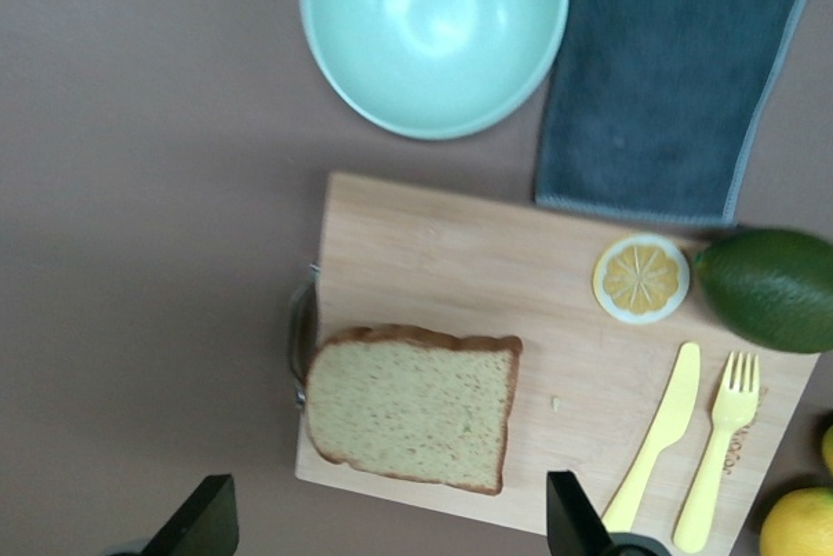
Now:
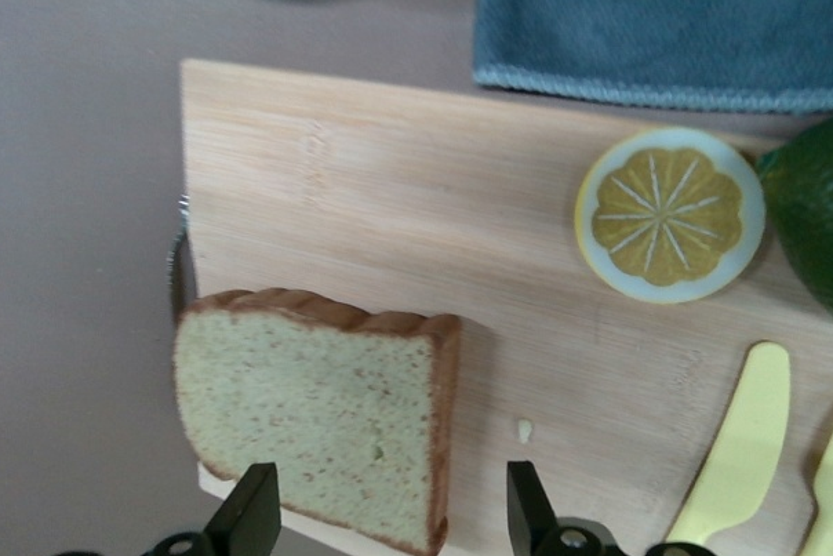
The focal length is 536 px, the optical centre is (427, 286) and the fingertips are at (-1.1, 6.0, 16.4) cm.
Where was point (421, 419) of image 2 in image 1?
[500, 402]
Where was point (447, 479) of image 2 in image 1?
[506, 440]
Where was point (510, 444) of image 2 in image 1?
[546, 413]
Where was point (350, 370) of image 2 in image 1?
[453, 375]
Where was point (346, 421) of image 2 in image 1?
[446, 409]
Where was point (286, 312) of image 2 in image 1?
[410, 340]
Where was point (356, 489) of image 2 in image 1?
[447, 454]
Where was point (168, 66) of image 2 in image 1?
[310, 173]
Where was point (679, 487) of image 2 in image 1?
[643, 426]
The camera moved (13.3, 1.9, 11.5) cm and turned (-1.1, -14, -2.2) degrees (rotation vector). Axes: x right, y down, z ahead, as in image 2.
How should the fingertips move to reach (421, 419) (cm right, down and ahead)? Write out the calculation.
Same point in image 1: (500, 402)
Lens distortion: small
With the camera's turn undone = (500, 402) rotated by (1.1, 14, 2.2) degrees = (635, 404)
Shift in x = 635 - 421 = 214 px
Pixels from centre = 635 - 427 = 208 px
Depth = (focal length * move right - pixels from centre * move ahead) / shift = (536 * 13.3 - 208 * 11.5) / 214 = (7128.8 - 2392) / 214 = 4736.8 / 214 = 22.1 cm
Right of the camera = (x - centre x) * depth / focal length = (421 - 427) * 22.1 / 536 = -0.2 cm
Down from the camera = (y - centre y) * depth / focal length = (419 - 286) * 22.1 / 536 = 5.5 cm
Offset = (right, down, depth) - fingertips = (-0.2, 5.5, 22.1) - (-1.1, 6.0, 16.4) = (0.9, -0.5, 5.7) cm
Between the fingers? no
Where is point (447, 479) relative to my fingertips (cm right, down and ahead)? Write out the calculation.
Same point in image 1: (506, 440)
Lens distortion: small
With the camera's turn undone = (506, 440) rotated by (1.1, 14, 2.2) degrees = (640, 445)
Shift in x = 640 - 447 = 193 px
Pixels from centre = 640 - 427 = 213 px
Depth = (focal length * move right - pixels from centre * move ahead) / shift = (536 * 13.3 - 213 * 11.5) / 193 = (7128.8 - 2449.5) / 193 = 4679.3 / 193 = 24.2 cm
Right of the camera = (x - centre x) * depth / focal length = (447 - 427) * 24.2 / 536 = 0.9 cm
Down from the camera = (y - centre y) * depth / focal length = (479 - 286) * 24.2 / 536 = 8.7 cm
Offset = (right, down, depth) - fingertips = (0.9, 8.7, 24.2) - (-1.1, 6.0, 16.4) = (2.0, 2.7, 7.8) cm
Between the fingers? no
